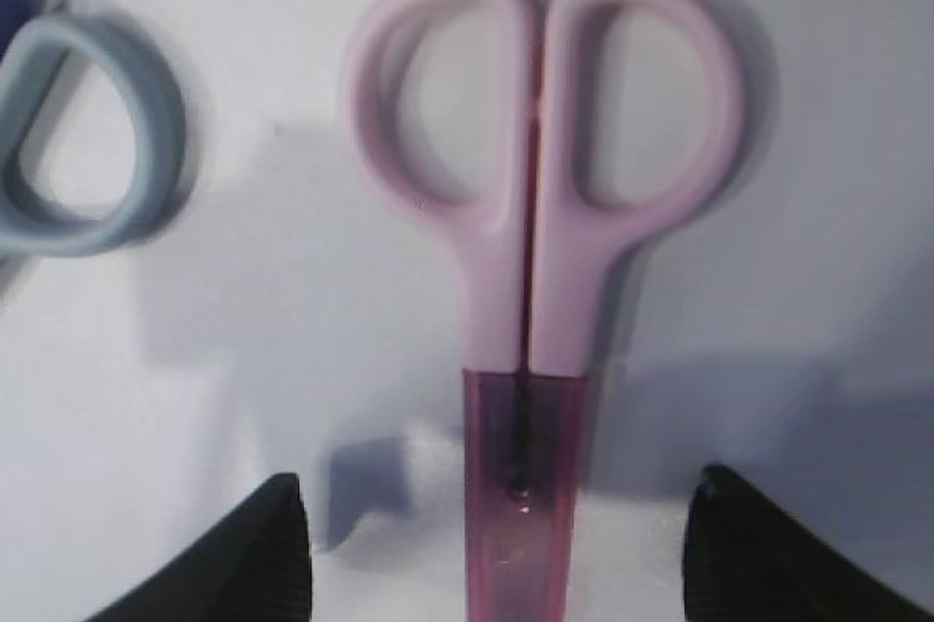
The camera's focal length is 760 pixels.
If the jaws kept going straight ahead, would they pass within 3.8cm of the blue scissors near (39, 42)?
nope
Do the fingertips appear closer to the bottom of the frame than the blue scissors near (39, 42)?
yep
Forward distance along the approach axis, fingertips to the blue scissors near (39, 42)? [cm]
1.4cm
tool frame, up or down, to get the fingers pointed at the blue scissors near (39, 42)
up
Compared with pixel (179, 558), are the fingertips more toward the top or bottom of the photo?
top
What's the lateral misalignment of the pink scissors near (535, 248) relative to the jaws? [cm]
right by 0.6cm
